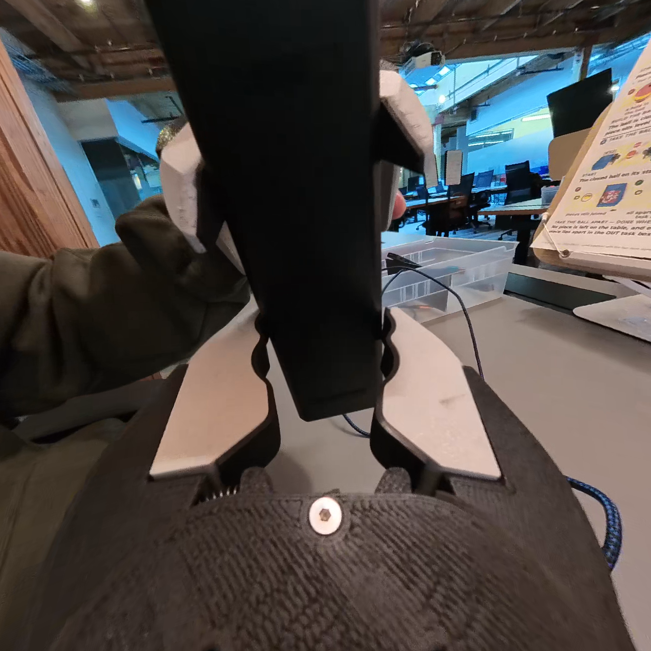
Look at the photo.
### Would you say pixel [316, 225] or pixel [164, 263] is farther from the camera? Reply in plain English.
Pixel [164, 263] is deeper.

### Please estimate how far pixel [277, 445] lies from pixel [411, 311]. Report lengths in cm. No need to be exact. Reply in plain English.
It comes to 42 centimeters.

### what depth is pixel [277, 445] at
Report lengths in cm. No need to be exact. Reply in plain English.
It's 8 centimeters away.

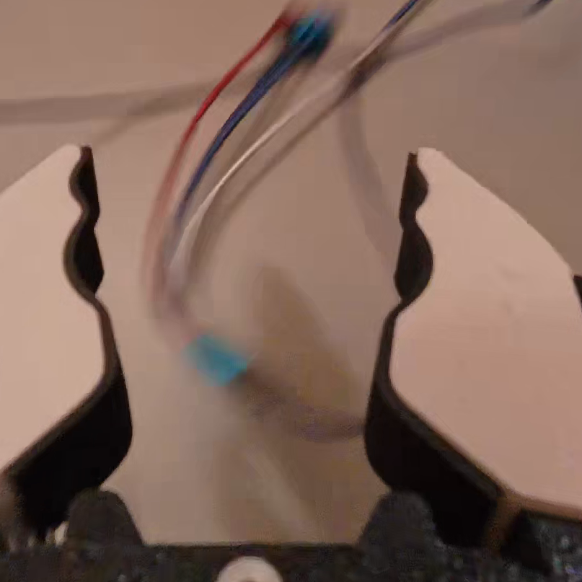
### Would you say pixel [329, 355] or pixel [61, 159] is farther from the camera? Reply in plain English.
Pixel [329, 355] is deeper.

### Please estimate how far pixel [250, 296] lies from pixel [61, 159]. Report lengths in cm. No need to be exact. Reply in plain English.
It comes to 16 centimeters.

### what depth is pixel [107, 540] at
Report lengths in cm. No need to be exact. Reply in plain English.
It's 6 centimeters away.

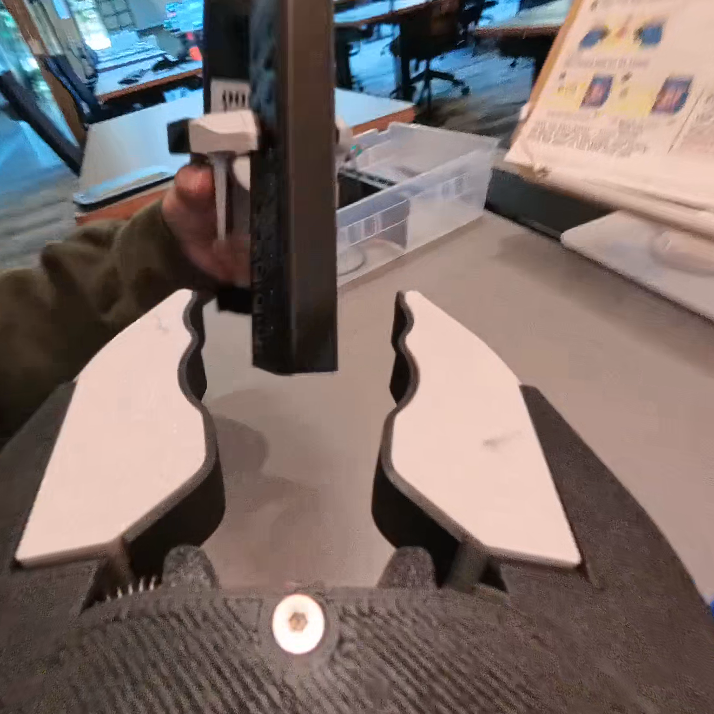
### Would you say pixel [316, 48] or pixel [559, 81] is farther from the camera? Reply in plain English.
Pixel [559, 81] is deeper.

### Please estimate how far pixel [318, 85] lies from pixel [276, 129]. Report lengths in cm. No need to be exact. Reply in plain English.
It comes to 2 centimeters.

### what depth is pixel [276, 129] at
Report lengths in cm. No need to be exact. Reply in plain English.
It's 15 centimeters away.

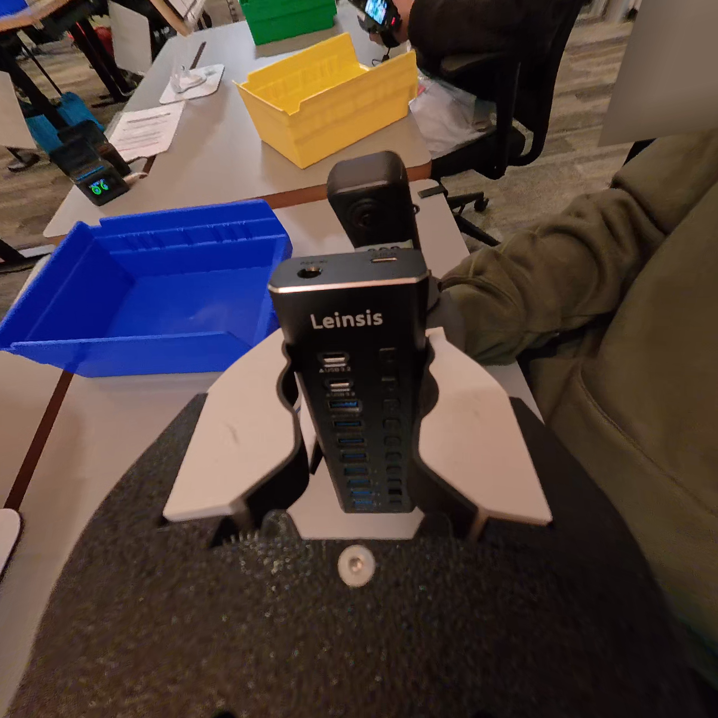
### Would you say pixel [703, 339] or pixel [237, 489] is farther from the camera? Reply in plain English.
Pixel [703, 339] is deeper.

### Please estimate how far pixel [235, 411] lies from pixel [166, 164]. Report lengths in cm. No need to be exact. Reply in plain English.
It comes to 83 centimeters.

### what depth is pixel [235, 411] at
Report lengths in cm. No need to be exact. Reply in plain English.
It's 8 centimeters away.

